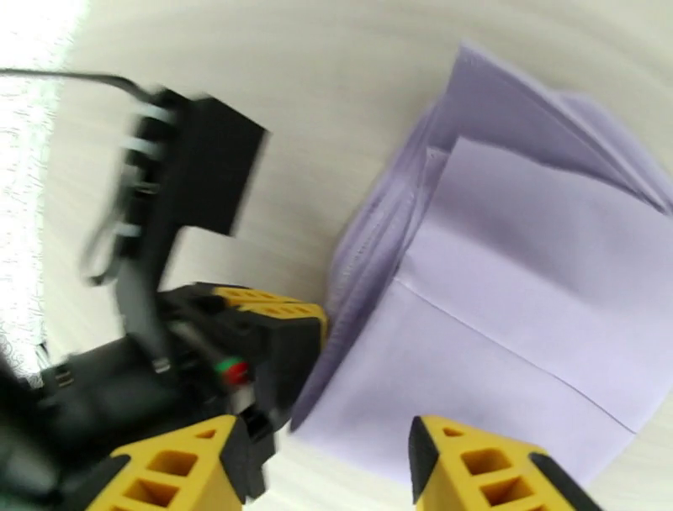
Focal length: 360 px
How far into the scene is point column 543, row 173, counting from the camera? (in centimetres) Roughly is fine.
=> That's 15 centimetres.
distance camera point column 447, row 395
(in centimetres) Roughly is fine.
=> About 18 centimetres.
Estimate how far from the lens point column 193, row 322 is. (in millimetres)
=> Somewhere near 125 millimetres.
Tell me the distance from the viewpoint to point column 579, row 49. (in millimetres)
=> Looks like 122 millimetres.
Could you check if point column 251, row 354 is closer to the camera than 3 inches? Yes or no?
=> No
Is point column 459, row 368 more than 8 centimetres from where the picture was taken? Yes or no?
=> Yes
